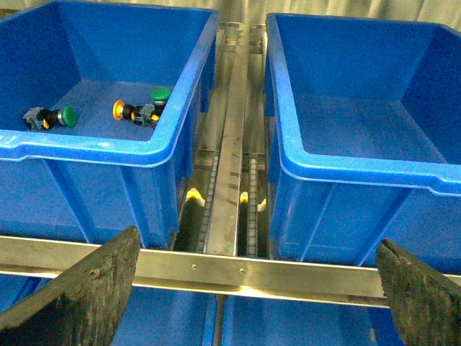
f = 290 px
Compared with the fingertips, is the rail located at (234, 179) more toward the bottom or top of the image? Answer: top
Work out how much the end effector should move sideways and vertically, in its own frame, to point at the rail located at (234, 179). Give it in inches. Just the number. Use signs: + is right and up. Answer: (-0.2, -5.6)
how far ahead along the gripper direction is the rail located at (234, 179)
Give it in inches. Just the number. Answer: 10.9
